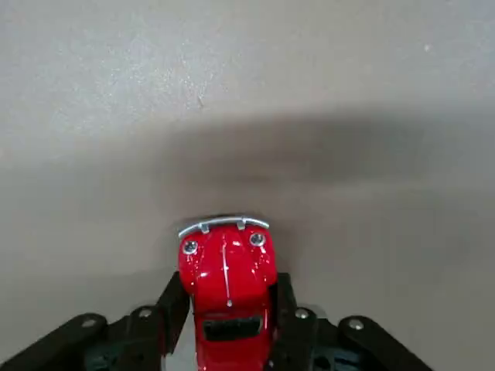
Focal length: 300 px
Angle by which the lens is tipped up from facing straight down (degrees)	14
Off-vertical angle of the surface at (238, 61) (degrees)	90
